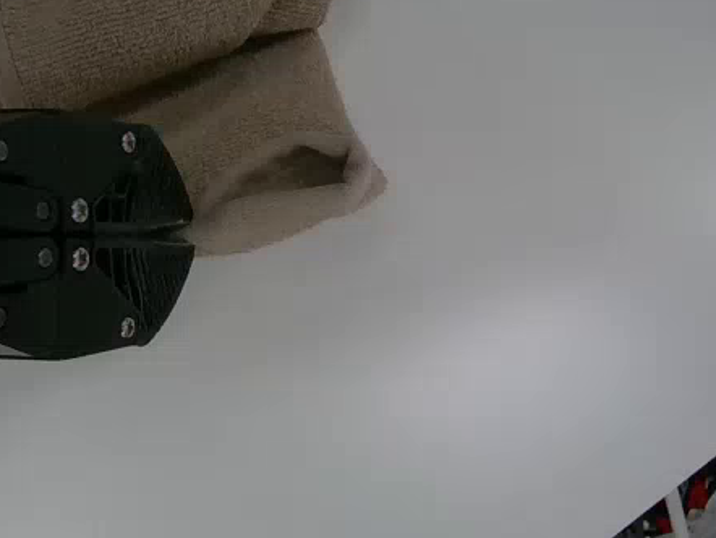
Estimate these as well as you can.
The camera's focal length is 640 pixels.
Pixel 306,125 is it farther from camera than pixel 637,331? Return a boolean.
false
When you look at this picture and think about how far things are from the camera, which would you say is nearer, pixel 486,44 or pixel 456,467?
pixel 486,44
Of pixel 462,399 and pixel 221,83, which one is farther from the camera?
pixel 462,399
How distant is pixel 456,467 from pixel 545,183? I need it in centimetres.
20.0 centimetres
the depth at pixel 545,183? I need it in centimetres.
41.4 centimetres
